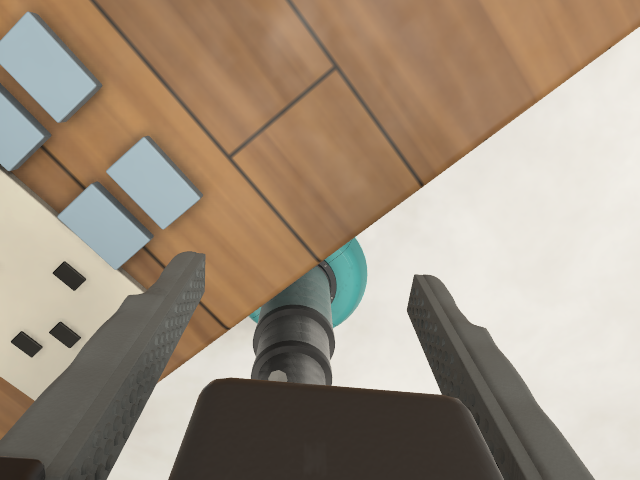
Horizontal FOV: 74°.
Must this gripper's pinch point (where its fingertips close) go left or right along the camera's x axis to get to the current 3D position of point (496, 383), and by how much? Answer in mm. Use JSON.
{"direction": "right", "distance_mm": 48}

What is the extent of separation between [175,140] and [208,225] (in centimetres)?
8.8

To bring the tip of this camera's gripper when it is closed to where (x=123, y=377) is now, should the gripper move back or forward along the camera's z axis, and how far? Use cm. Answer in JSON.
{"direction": "back", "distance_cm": 7.5}

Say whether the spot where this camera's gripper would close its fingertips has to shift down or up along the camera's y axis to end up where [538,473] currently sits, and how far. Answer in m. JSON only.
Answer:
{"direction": "down", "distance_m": 0.028}

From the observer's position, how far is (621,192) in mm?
1409

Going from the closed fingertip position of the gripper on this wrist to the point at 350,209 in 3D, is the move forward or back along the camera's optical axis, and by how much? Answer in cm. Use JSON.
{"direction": "forward", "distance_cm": 25.9}

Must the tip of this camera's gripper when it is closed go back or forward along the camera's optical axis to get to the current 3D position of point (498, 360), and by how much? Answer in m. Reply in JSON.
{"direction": "back", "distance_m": 0.053}

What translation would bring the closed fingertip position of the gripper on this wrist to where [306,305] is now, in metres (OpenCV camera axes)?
(-0.022, 0.109, 0.649)

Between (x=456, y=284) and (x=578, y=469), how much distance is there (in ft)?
4.928

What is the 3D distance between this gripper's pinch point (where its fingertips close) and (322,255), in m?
0.277

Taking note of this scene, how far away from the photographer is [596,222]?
1.444 metres

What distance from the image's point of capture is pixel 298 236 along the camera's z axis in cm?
43.6

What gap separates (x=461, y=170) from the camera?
137.5 centimetres

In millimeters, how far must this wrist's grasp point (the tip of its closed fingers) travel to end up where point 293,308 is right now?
638

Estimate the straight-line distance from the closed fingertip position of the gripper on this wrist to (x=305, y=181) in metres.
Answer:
0.260

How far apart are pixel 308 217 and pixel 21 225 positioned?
0.282 metres

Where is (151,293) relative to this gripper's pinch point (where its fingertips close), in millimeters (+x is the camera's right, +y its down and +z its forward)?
(-46, -1, -41)

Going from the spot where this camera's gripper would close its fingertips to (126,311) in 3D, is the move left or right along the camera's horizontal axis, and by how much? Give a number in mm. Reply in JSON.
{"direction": "left", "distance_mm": 49}

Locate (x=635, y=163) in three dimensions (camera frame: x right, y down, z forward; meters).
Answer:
(1.026, -0.249, 1.377)

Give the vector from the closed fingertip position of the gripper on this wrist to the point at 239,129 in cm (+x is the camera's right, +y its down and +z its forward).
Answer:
(-7.1, -12.1, 23.0)
